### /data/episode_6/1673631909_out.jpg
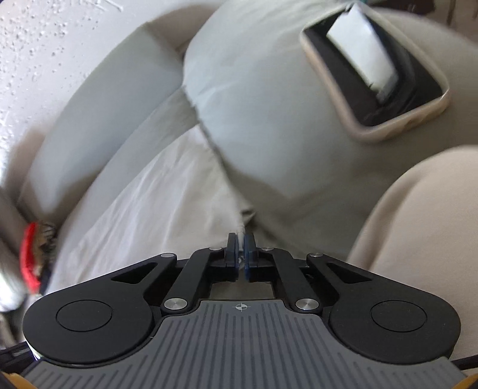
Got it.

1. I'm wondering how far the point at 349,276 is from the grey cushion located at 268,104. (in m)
0.178 m.
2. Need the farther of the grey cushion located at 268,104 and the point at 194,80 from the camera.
The point at 194,80.
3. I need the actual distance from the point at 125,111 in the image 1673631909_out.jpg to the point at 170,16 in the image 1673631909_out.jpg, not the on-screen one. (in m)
0.338 m.
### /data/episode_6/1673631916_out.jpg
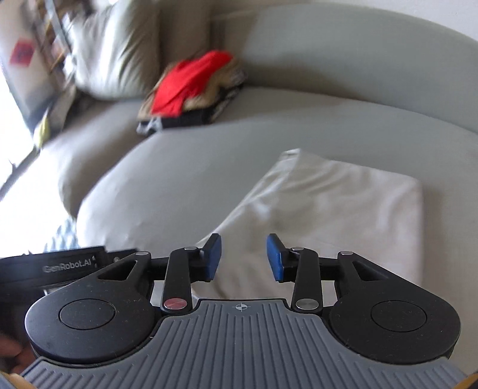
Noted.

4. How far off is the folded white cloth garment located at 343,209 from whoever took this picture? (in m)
0.250 m.
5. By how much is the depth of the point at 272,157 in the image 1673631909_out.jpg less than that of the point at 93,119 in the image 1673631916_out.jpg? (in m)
0.544 m.
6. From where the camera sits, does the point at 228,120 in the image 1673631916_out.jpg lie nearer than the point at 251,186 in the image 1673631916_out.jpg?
No.
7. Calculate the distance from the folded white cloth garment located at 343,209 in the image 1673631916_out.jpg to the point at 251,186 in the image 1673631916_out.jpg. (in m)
0.125 m.
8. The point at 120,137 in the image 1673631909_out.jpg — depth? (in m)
0.547 m.
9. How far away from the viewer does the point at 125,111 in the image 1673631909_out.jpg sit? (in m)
0.519 m.
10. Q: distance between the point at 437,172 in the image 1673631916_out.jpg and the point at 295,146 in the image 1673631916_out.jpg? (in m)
0.254 m.
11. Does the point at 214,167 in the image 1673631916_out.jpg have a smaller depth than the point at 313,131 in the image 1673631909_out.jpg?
No.
